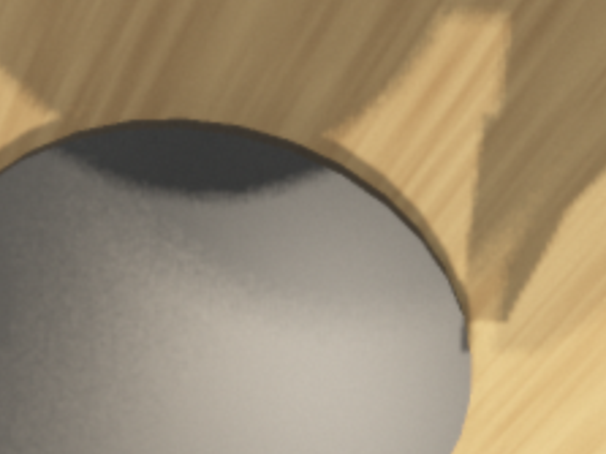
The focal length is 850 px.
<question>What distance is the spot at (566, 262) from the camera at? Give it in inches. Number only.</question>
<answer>5.7</answer>
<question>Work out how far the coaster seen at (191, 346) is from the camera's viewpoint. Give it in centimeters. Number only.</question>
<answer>15.2</answer>
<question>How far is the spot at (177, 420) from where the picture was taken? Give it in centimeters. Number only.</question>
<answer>16.1</answer>
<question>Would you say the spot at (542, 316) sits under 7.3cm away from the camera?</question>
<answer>Nope</answer>
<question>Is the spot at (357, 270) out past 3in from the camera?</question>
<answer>Yep</answer>
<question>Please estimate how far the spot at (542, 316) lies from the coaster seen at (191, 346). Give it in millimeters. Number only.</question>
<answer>62</answer>
